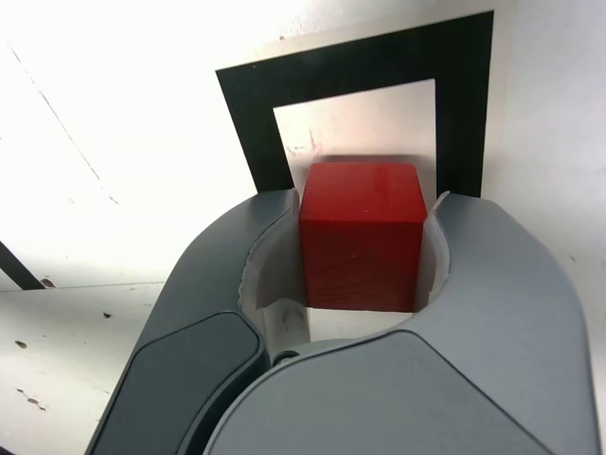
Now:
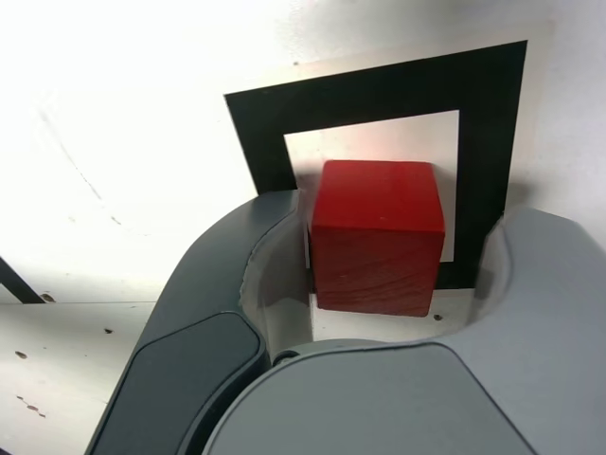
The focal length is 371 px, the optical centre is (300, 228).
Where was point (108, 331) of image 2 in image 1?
[107, 315]
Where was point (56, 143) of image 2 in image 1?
[55, 124]
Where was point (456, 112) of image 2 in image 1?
[432, 82]
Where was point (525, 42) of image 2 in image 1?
[491, 12]
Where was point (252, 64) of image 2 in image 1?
[241, 40]
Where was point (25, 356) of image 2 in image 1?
[24, 346]
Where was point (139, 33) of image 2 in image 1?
[134, 13]
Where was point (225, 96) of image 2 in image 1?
[217, 72]
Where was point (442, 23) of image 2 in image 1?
out of view
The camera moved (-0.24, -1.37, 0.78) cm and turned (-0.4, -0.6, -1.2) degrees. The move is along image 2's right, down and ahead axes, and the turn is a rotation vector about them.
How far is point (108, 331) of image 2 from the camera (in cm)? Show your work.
Match in image 1: (107, 315)
Lens distortion: small
Without the rotation = (107, 315) rotated by (0.4, 0.6, 1.2) degrees = (110, 308)
Disparity in y = 308 - 331 = -23 px
Pixels from centre = 308 - 228 = 80 px
Depth = (focal length * move down - pixels from centre * move ahead) / disparity = (371 * (-1.37) - 80 * 0.78) / (-23) = (-508.27 - 62.4) / (-23) = -570.67 / (-23) = 24.8 cm
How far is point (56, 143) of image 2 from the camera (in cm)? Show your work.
Match in image 1: (55, 124)
Lens distortion: small
Without the rotation = (55, 124) rotated by (0.4, 0.6, 1.2) degrees = (62, 117)
Disparity in y = 117 - 143 = -26 px
Pixels from centre = 117 - 228 = -111 px
Depth = (focal length * move down - pixels from centre * move ahead) / disparity = (371 * (-1.37) - (-111) * 0.78) / (-26) = (-508.27 - (-86.58)) / (-26) = -421.69 / (-26) = 16.2 cm
